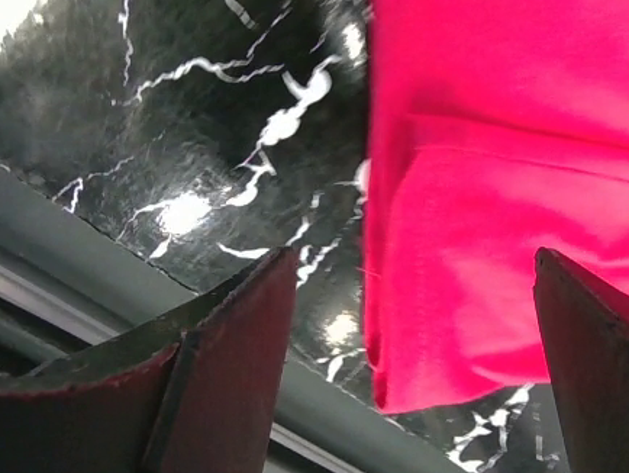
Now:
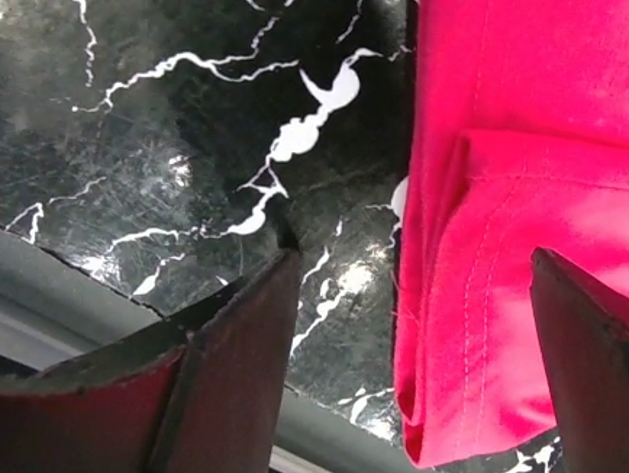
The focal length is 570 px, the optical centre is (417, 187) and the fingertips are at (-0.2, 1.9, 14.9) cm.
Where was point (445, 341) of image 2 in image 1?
[402, 293]
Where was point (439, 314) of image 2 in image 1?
[396, 268]
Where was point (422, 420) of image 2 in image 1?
[386, 365]
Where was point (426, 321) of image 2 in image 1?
[385, 274]
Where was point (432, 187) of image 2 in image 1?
[386, 162]
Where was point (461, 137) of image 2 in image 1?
[406, 120]
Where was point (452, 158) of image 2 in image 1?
[400, 139]
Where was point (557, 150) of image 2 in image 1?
[482, 131]
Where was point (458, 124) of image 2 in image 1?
[403, 110]
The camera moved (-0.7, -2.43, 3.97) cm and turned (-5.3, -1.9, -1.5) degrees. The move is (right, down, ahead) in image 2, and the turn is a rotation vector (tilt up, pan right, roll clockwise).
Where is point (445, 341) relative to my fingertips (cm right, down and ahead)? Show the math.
Same point in image 1: (402, 293)
Lens distortion: small
Without the rotation = (402, 293) rotated by (5.3, 1.9, 1.5) degrees = (419, 239)
Disparity in y = 239 - 341 = -102 px
Pixels from centre = 239 - 187 = 52 px
Depth = (focal length * move down - pixels from centre * move ahead) / disparity = (570 * (-2.43) - 52 * 3.97) / (-102) = (-1385.1 - 206.44) / (-102) = -1591.54 / (-102) = 15.6 cm
Right of the camera = (x - centre x) * depth / focal length = (445 - 417) * 15.6 / 570 = 0.8 cm
Down from the camera = (y - centre y) * depth / focal length = (341 - 187) * 15.6 / 570 = 4.2 cm
Offset = (right, down, depth) - fingertips = (0.8, 4.2, 15.6) - (-0.2, 1.9, 14.9) = (1.0, 2.3, 0.7) cm
If I closed now, would that point be between the fingertips? no
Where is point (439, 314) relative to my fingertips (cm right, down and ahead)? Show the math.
Same point in image 1: (396, 268)
Lens distortion: small
Without the rotation = (396, 268) rotated by (5.3, 1.9, 1.5) degrees = (414, 214)
Disparity in y = 214 - 314 = -100 px
Pixels from centre = 214 - 187 = 27 px
Depth = (focal length * move down - pixels from centre * move ahead) / disparity = (570 * (-2.43) - 27 * 3.97) / (-100) = (-1385.1 - 107.19) / (-100) = -1492.29 / (-100) = 14.9 cm
Right of the camera = (x - centre x) * depth / focal length = (439 - 417) * 14.9 / 570 = 0.6 cm
Down from the camera = (y - centre y) * depth / focal length = (314 - 187) * 14.9 / 570 = 3.3 cm
Offset = (right, down, depth) - fingertips = (0.6, 3.3, 14.9) - (-0.2, 1.9, 14.9) = (0.8, 1.4, 0.0) cm
If I closed now, would that point be between the fingertips? yes
